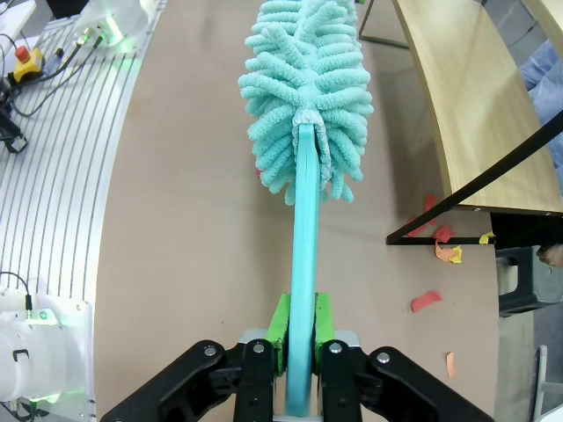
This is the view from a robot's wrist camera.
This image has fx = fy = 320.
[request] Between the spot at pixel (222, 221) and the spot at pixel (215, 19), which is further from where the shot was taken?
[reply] The spot at pixel (215, 19)
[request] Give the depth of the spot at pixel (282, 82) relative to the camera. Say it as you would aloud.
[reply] Fourteen centimetres
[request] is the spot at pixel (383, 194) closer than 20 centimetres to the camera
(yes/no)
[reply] No
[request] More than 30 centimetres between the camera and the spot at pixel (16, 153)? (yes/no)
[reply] Yes
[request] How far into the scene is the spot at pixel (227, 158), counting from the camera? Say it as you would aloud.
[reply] Forty-four centimetres
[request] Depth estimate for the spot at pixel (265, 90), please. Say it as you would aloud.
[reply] Fourteen centimetres
